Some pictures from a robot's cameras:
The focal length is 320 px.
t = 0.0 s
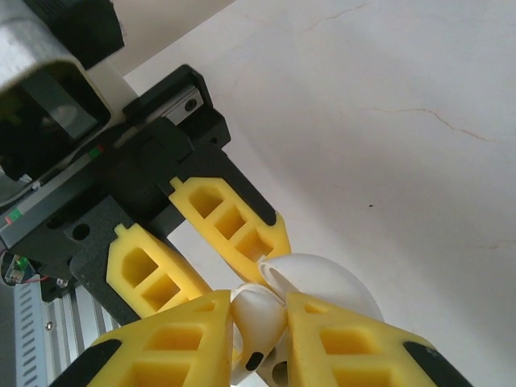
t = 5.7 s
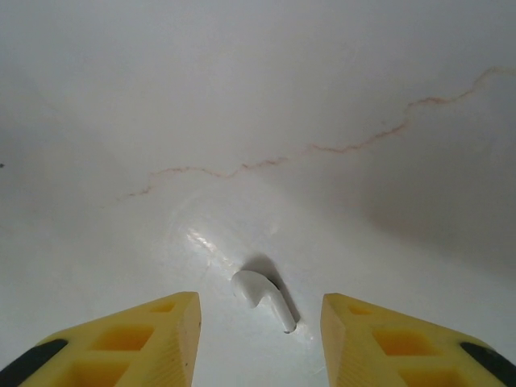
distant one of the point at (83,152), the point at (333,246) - the point at (83,152)
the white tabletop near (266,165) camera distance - 12.4 cm
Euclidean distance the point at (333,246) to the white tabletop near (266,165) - 4.0 cm
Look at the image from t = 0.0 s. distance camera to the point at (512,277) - 24.8 cm
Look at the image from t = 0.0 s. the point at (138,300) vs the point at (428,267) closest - the point at (138,300)
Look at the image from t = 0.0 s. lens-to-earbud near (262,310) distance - 8.5 cm
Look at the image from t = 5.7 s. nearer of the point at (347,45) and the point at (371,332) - the point at (371,332)
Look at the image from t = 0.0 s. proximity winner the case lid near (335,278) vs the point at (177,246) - the case lid near (335,278)
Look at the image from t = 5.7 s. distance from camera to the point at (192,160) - 13.5 cm
